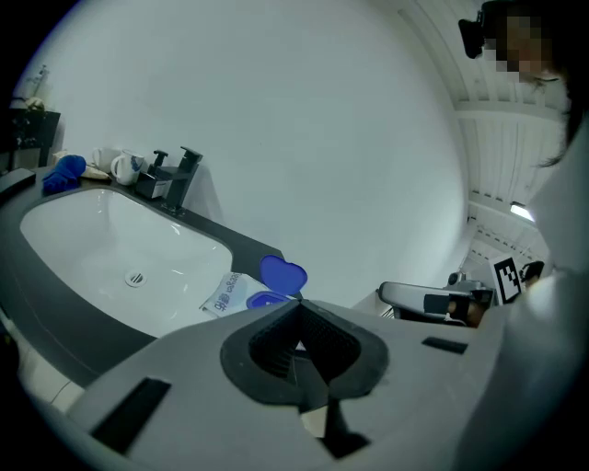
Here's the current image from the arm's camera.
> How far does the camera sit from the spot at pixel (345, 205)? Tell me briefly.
572 mm.
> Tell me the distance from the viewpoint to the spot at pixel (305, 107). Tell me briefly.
About 372 mm.
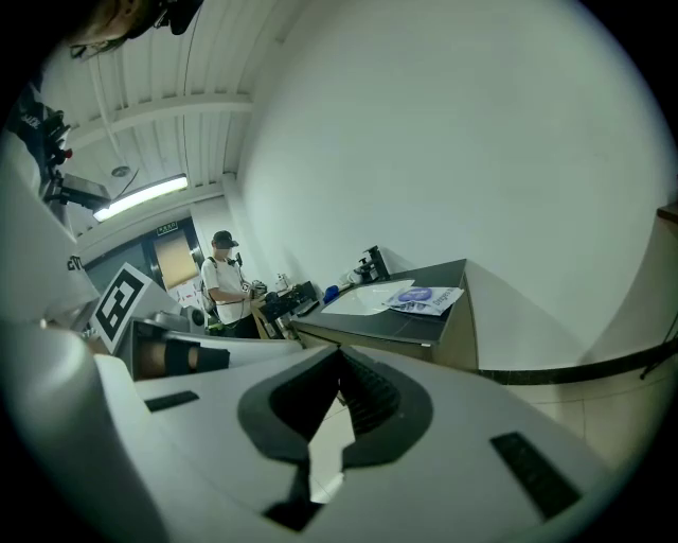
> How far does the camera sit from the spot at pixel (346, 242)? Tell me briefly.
971 mm.
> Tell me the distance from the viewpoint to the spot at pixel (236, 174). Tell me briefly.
About 2070 mm.
